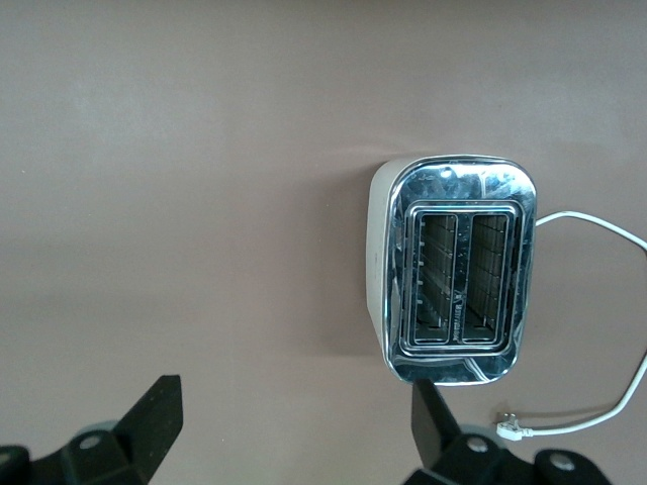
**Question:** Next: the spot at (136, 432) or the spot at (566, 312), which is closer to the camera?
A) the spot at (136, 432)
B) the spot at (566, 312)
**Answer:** A)

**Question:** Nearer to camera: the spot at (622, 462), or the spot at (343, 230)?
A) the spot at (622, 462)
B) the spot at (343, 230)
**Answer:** B)

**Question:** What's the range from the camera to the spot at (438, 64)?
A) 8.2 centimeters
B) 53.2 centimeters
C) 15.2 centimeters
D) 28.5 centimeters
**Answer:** B)

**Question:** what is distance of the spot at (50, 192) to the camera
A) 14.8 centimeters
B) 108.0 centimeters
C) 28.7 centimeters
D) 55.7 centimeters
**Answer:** D)

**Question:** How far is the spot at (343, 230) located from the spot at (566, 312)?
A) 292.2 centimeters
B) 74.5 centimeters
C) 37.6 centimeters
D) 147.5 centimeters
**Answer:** C)

